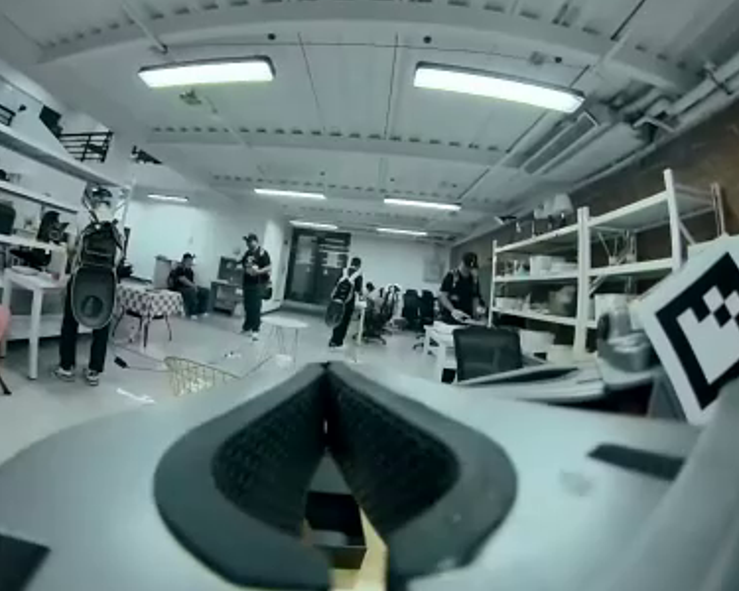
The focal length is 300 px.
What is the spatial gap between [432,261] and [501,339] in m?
3.509

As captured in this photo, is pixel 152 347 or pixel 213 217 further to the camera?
pixel 213 217

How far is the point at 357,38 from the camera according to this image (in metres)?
1.672

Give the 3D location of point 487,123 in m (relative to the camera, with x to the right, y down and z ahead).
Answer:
(1.312, -1.729, 2.738)

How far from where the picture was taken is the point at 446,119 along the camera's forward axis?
2764mm

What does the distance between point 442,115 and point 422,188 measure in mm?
2038

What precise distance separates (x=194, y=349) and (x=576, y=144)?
191.84 inches

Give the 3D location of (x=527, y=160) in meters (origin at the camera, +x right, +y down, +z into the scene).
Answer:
(1.941, -1.501, 3.187)

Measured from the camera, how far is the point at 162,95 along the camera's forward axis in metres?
2.359

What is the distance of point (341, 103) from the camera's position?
2585mm

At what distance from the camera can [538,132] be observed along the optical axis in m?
2.757

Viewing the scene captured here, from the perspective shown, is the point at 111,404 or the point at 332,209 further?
the point at 332,209

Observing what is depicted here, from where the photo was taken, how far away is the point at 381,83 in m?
2.232

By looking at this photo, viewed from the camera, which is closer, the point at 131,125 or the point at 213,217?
the point at 131,125

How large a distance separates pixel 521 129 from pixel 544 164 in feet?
1.626

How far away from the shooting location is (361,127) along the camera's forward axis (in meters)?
3.057

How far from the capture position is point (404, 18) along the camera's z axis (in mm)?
1332

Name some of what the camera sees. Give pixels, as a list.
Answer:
- black box (330, 517)
